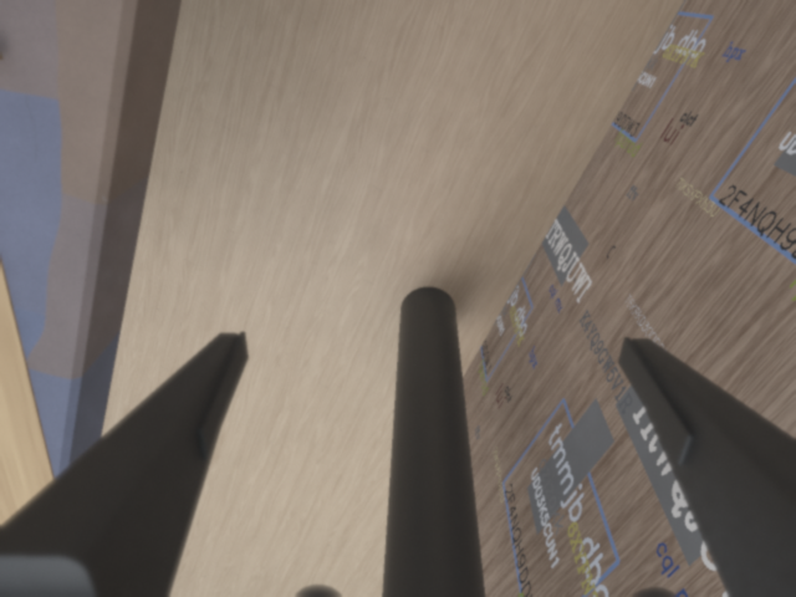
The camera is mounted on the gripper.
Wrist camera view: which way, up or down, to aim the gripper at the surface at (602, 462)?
Down.

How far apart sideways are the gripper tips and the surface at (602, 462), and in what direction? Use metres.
Right: 0.179 m.

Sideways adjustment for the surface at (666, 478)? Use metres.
Right: 0.197 m.

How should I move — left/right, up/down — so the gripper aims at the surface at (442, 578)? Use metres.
Right: 0.028 m, down: 0.348 m.

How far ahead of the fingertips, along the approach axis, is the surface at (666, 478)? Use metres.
0.200 m.

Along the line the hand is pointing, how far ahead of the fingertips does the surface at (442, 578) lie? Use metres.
0.180 m.

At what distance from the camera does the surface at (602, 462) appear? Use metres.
0.507 m.

